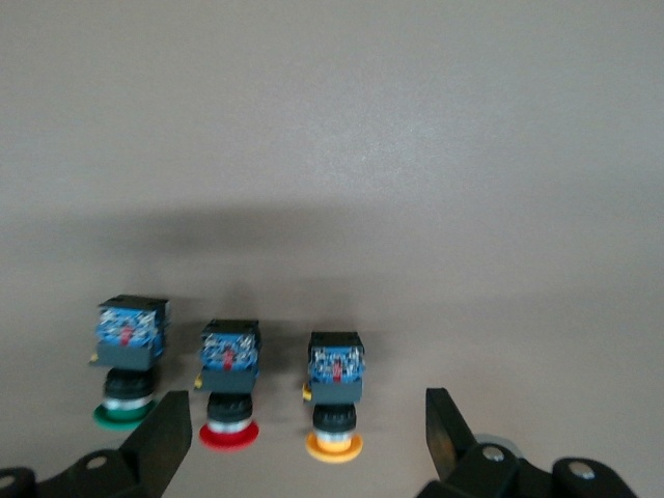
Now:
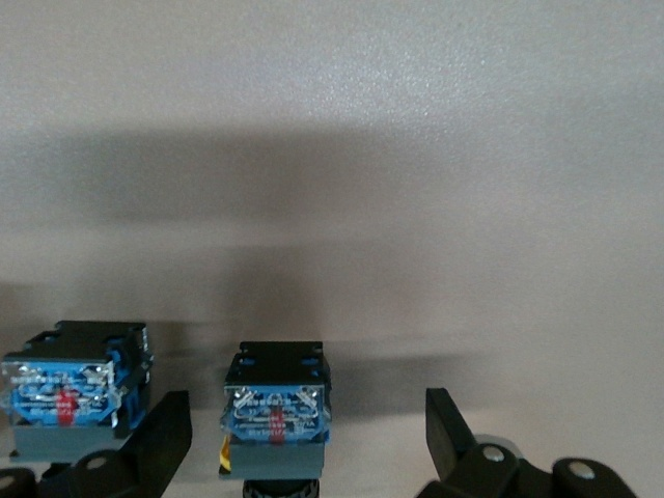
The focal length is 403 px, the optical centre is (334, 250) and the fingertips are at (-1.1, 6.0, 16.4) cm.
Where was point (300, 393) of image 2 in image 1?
[350, 353]
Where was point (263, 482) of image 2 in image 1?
[325, 406]
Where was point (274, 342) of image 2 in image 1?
[330, 330]
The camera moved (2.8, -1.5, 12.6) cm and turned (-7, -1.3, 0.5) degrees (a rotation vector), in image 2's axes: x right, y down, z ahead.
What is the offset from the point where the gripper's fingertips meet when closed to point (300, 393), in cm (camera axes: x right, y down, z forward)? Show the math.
In image 1: (350, 353)
Lens distortion: small
Corrected for the turn = (350, 353) rotated by (7, 1.3, -0.5) degrees = (359, 302)
Disparity in y = 302 − 393 = -91 px
Pixels from centre = 302 − 250 = 52 px
Depth = (focal length × move down − pixels from centre × move ahead) ÷ disparity = (403 × (-1.5) − 52 × 12.6) ÷ (-91) = (-604.5 − 655.2) ÷ (-91) = -1259.7 ÷ (-91) = 13.8 cm
Right of the camera = (x − centre x) × depth ÷ focal length = (300 − 334) × 13.8 ÷ 403 = -1.2 cm
Down from the camera = (y − centre y) × depth ÷ focal length = (393 − 250) × 13.8 ÷ 403 = 4.9 cm
From the fingertips = (right, down, depth) − fingertips = (-1.2, 4.9, 13.8) − (-1.1, 6.0, 16.4) = (-0.1, -1.1, -2.6) cm
If I closed now, would that point be between the fingertips? maybe
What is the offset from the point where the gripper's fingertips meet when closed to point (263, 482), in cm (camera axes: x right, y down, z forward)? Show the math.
In image 1: (325, 406)
Lens distortion: small
Corrected for the turn = (325, 406) rotated by (7, 1.3, -0.5) degrees = (335, 352)
Disparity in y = 352 − 482 = -130 px
Pixels from centre = 352 − 250 = 102 px
Depth = (focal length × move down − pixels from centre × move ahead) ÷ disparity = (403 × (-1.5) − 102 × 12.6) ÷ (-130) = (-604.5 − 1285.2) ÷ (-130) = -1889.7 ÷ (-130) = 14.5 cm
Right of the camera ≈ -2.6 cm
Down from the camera ≈ 8.5 cm
From the fingertips = (right, down, depth) − fingertips = (-2.6, 8.5, 14.5) − (-1.1, 6.0, 16.4) = (-1.5, 2.5, -1.9) cm
If I closed now, would that point be between the fingertips? no
